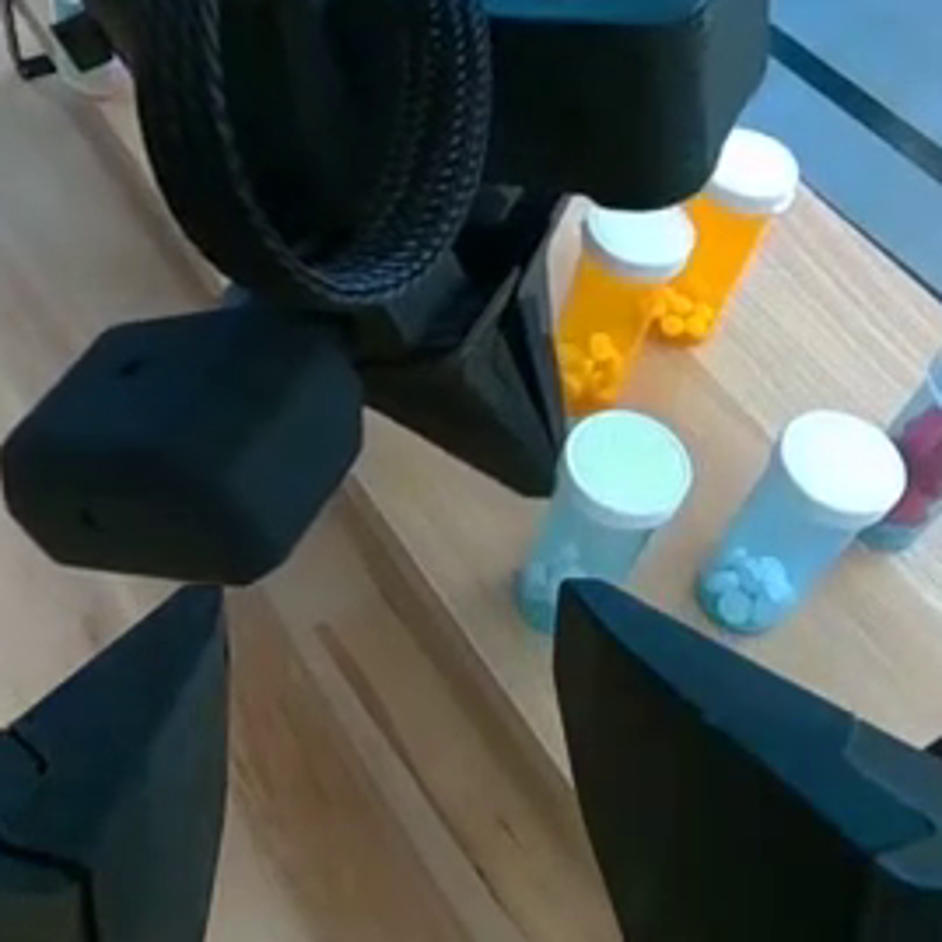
If the image's left-right axis were reversed, which side of the white cap @ (x=625, y=463) would the bottle @ (x=828, y=485) be on: right or left? Left
Suppose the planner flips the frame vertically. Which side, right or left, holds the white cap @ (x=625, y=463)? Right
